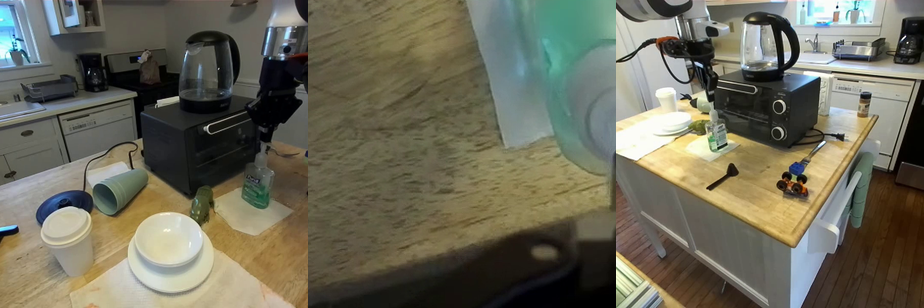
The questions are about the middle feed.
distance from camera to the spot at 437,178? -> That's 37.0 cm.
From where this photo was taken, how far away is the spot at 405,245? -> Depth: 38.7 cm.
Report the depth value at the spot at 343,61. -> Estimated at 34.6 cm.
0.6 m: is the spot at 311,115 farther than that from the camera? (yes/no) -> no
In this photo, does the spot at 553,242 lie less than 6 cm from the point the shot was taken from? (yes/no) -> no
